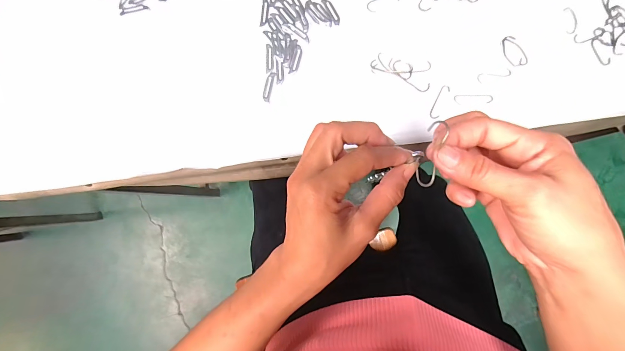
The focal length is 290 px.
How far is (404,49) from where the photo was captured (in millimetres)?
351

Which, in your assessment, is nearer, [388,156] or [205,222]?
[388,156]

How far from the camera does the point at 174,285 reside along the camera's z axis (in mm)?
1117

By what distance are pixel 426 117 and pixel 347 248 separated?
0.219 metres

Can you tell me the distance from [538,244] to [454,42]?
0.277 m

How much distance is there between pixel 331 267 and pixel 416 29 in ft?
1.013

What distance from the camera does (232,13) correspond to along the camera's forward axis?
37.4 cm

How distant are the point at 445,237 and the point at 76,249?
1495mm

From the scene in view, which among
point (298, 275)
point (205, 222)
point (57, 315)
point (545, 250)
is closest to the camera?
point (545, 250)

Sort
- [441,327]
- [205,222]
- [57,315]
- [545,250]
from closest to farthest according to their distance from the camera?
[545,250] → [441,327] → [205,222] → [57,315]

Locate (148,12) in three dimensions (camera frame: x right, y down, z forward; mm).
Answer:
(-218, -216, 385)

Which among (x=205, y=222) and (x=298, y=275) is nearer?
(x=298, y=275)

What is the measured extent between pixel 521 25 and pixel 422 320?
0.356 m

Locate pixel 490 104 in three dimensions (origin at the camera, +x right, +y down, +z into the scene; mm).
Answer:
(207, -83, 337)

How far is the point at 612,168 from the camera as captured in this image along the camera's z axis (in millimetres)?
1006

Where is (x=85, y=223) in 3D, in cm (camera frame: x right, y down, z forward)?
(-90.6, 19.0, 115.4)

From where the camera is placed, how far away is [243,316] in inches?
8.69

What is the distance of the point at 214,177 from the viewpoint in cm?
40.7

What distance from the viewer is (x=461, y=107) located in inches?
13.32

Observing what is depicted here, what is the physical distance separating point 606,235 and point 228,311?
247 millimetres

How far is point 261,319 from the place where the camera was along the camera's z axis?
0.708 ft

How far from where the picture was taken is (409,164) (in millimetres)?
201

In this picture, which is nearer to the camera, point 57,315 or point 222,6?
point 222,6
